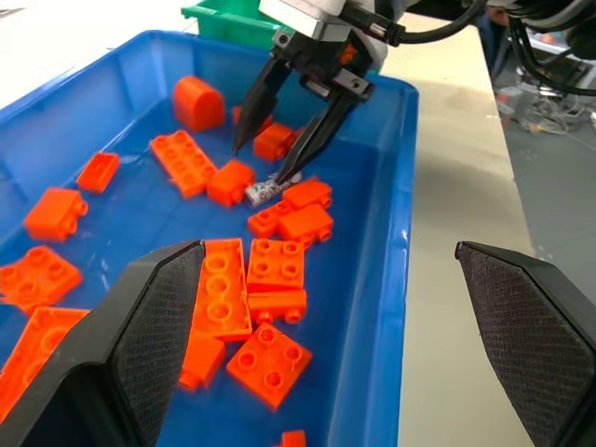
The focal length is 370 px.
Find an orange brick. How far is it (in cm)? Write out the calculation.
Location: (270, 362)
Endpoints: (250, 390), (287, 336)
Size in pixels = sqrt((287 - 250)^2 + (390 - 336)^2) = 65 px
Real size: about 3.0 cm
Depth = focal length * real size / size in pixels = 370 * 3.0 / 65 = 17.1 cm
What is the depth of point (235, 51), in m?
0.296
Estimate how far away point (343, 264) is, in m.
0.226
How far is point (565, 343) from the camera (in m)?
0.061
